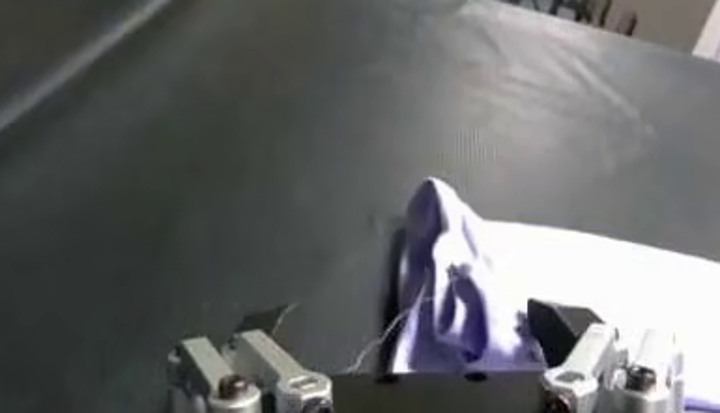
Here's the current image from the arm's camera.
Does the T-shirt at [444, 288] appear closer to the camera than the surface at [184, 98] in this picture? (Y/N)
Y
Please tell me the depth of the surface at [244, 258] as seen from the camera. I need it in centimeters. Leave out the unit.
25.2
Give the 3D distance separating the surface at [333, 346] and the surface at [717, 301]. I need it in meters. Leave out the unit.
0.181
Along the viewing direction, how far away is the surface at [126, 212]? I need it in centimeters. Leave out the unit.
26.0
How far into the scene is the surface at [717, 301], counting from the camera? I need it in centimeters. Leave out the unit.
27.6
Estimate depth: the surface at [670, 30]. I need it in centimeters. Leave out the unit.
136.2
